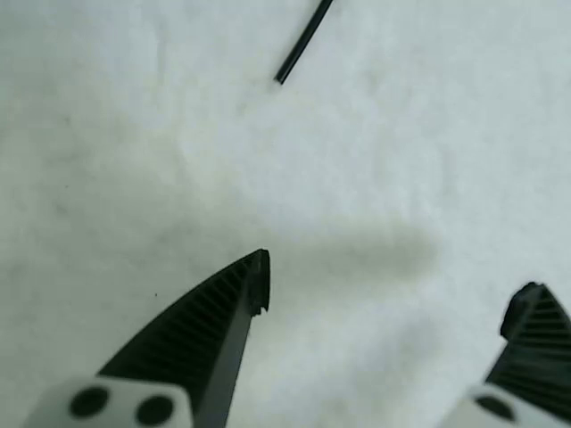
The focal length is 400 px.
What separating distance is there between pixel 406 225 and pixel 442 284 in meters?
0.025

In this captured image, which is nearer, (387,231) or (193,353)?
(193,353)

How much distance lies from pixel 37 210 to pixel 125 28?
7.5cm

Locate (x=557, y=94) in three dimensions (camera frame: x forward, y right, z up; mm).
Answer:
(149, 102, 42)

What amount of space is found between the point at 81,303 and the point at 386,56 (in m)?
0.145

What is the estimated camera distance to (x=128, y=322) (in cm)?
15.0

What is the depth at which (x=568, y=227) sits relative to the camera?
0.149 metres

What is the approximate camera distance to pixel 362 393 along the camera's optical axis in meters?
0.149

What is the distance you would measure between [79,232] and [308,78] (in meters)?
0.102

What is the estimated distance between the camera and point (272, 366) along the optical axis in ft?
0.490

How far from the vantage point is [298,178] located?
0.149 meters

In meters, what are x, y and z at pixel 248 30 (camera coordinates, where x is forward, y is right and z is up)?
(0.150, -0.012, 0.065)

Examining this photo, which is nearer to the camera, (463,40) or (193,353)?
(193,353)

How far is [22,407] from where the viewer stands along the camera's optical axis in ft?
0.492

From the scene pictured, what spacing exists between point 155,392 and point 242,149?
3.71 inches

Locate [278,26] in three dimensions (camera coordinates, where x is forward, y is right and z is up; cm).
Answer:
(15.0, -0.1, 6.7)

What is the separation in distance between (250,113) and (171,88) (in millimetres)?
30

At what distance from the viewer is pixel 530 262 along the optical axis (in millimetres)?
149

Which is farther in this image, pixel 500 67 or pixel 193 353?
pixel 500 67

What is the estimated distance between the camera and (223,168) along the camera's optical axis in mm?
150

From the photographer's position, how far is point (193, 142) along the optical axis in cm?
15.0
